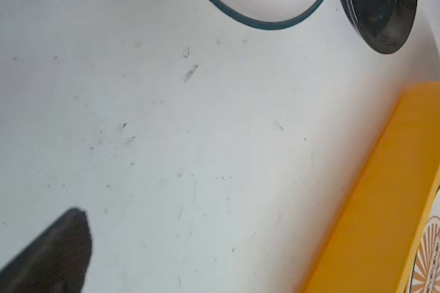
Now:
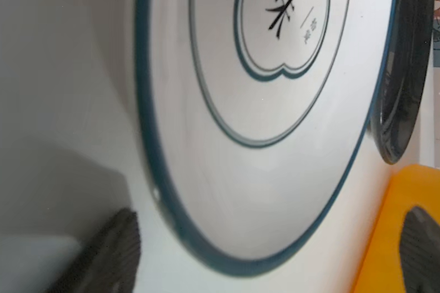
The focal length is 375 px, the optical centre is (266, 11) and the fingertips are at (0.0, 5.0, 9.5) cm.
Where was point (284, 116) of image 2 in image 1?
out of view
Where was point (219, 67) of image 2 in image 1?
out of view
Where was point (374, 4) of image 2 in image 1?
out of view
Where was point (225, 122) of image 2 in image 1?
out of view
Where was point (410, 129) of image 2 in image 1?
[405, 30]
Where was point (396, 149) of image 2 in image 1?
[385, 40]
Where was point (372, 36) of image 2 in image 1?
out of view
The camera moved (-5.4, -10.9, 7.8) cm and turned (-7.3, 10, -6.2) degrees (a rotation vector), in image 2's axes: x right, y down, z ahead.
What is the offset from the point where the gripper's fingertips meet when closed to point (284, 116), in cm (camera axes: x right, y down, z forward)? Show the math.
Match in image 1: out of view, so can't triangulate
Estimated depth ≈ 15.8 cm
Right of the camera ≈ 0.7 cm
Down from the camera ≈ 4.1 cm
From the fingertips = (right, down, depth) - fingertips = (0.7, 4.1, 15.8) - (0.0, 5.0, 9.5) = (0.7, -0.9, 6.3) cm
Between the fingers? no
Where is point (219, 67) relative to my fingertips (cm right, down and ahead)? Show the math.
Match in image 1: out of view, so can't triangulate
Estimated depth ≈ 12.0 cm
Right of the camera = (x - centre x) × depth / focal length = (219 - 266) × 12.0 / 375 = -1.5 cm
Down from the camera = (y - centre y) × depth / focal length = (67 - 11) × 12.0 / 375 = 1.8 cm
From the fingertips = (right, down, depth) - fingertips = (-1.5, 1.8, 12.0) - (0.0, 5.0, 9.5) = (-1.5, -3.2, 2.5) cm
Between the fingers? no
